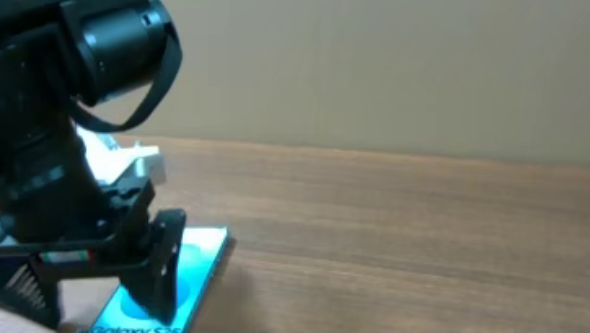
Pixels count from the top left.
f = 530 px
Input: Can you tell how far the point at (x=427, y=265) is from the camera?
[a] 42.3 centimeters
[b] 20.6 centimeters
[c] 86.6 centimeters
Output: a
Input: The point at (x=426, y=69) and the point at (x=341, y=66): distance?
[a] 4.3 centimeters
[b] 6.5 centimeters
[c] 14.6 centimeters
[d] 9.8 centimeters
Output: d
Input: Depth of the point at (x=5, y=20) from the viewer?
[a] 25.6 centimeters
[b] 46.8 centimeters
Output: a
Input: What's the distance from my viewpoint to the point at (x=426, y=69)?
[a] 35.7 centimeters
[b] 57.8 centimeters
[c] 93.5 centimeters
Output: b
Input: how about the point at (x=225, y=2), is it farther than 120 centimeters from the camera
[a] No
[b] Yes
Output: a
Input: Does the point at (x=514, y=35) appear deeper in the image than the point at (x=341, y=66)?
[a] No
[b] Yes
Output: a
Input: So how far away from us is the point at (x=572, y=211) in this picture?
[a] 47.7 centimeters
[b] 33.6 centimeters
Output: a
